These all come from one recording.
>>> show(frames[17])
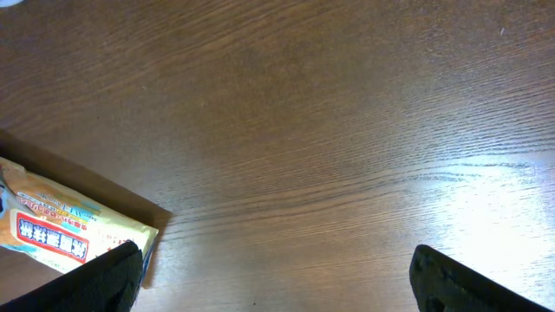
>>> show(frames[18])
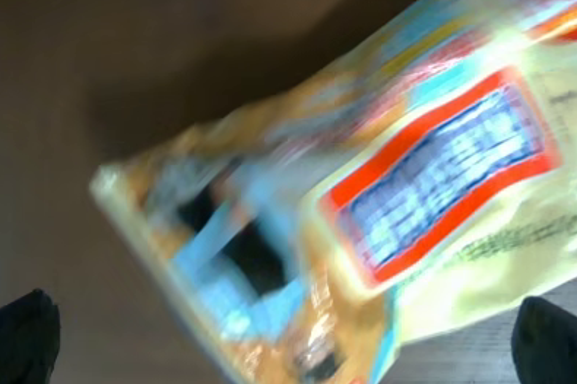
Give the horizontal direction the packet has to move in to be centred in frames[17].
right
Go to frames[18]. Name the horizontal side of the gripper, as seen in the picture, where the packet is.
right
